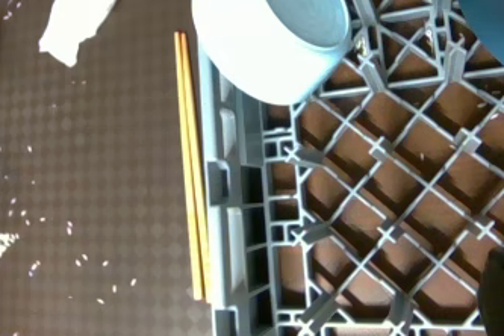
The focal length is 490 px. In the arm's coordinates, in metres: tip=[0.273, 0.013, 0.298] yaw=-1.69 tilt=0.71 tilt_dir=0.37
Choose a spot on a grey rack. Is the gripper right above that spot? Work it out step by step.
Grey rack: pixel (259, 236)
Where the gripper would land: (383, 227)
Error right in the picture ≈ -0.093 m
Error up in the picture ≈ -0.008 m
Picture right, in the arm's axes = (cos(yaw), sin(yaw)) = (cos(-1.69), sin(-1.69)) = (-0.119, -0.993)
Picture up, in the arm's axes = (-sin(yaw), cos(yaw)) = (0.993, -0.119)
Move = error right · picture right + error up · picture up = -0.093 · (-0.119, -0.993) + (-0.008) · (0.993, -0.119) = (0.003, 0.093) m
New position = tip + move = (0.273, 0.013) + (0.003, 0.093) = (0.276, 0.106) m
Distance to move = √(0.003² + 0.093²) = 0.093 m
Lined up (within 0.02 m)? 0.093 ≥ 0.02, so no
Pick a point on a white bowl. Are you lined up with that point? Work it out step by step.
White bowl: pixel (270, 11)
Where the gripper would land: (383, 227)
Error right in the picture ≈ -0.049 m
Error up in the picture ≈ 0.134 m
Picture right, in the arm's axes = (cos(yaw), sin(yaw)) = (cos(-1.69), sin(-1.69)) = (-0.119, -0.993)
Picture up, in the arm's axes = (-sin(yaw), cos(yaw)) = (0.993, -0.119)
Move = error right · picture right + error up · picture up = -0.049 · (-0.119, -0.993) + 0.134 · (0.993, -0.119) = (0.139, 0.033) m
New position = tip + move = (0.273, 0.013) + (0.139, 0.033) = (0.412, 0.046) m
Distance to move = √(0.139² + 0.033²) = 0.143 m
Lined up (within 0.02 m)? 0.143 ≥ 0.02, so no
